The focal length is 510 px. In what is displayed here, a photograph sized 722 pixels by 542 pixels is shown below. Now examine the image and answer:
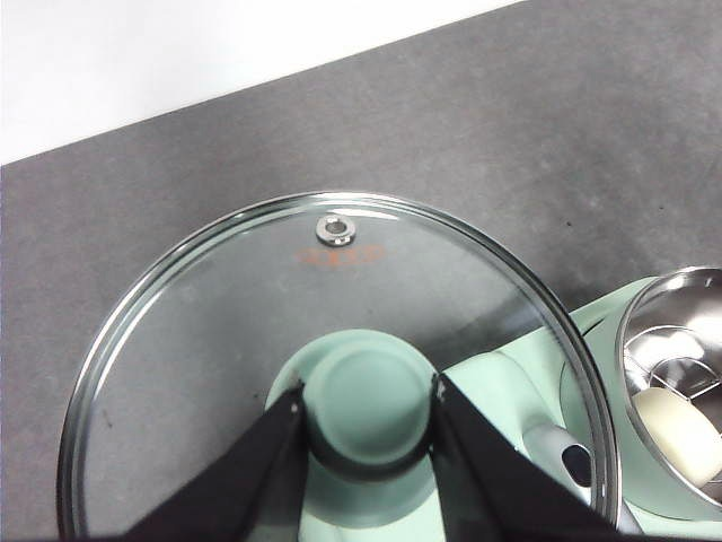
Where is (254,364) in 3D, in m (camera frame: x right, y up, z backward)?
(-0.096, -0.078, -0.430)

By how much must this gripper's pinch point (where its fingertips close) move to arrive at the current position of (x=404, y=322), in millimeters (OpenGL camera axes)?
(29, -15, -322)

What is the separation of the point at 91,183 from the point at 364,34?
1.068 feet

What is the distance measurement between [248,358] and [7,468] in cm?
19.7

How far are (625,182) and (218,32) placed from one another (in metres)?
0.43

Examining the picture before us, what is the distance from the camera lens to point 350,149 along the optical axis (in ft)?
1.76

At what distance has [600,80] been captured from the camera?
597 millimetres

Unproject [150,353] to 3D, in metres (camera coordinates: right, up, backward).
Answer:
(-0.177, -0.067, -0.415)

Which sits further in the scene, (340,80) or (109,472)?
(340,80)

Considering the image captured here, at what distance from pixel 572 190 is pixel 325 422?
19.44 inches

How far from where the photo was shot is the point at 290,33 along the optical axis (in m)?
0.52

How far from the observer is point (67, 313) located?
44.5 centimetres

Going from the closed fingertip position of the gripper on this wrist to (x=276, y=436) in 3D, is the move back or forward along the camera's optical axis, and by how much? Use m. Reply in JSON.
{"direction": "back", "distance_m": 0.030}

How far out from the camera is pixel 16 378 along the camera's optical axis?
0.42 metres

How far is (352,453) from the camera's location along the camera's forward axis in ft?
0.33

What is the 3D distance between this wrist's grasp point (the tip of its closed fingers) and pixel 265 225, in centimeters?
7.0

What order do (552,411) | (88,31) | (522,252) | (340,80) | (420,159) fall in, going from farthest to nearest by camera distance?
(340,80) → (420,159) → (522,252) → (88,31) → (552,411)

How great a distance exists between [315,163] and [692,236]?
0.39m

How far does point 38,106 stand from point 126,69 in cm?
8.3

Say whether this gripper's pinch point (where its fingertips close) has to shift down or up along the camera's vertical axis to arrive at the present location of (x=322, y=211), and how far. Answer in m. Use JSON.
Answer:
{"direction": "up", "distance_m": 0.049}

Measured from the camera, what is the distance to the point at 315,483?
0.361ft

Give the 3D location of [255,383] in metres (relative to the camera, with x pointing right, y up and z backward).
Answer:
(-0.102, -0.100, -0.457)

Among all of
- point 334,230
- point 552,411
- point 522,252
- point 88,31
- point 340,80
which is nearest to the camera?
point 334,230

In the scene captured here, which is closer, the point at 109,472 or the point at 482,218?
the point at 109,472

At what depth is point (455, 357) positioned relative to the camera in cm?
42.5

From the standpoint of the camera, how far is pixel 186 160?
0.52 meters

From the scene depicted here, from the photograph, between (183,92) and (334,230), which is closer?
(334,230)
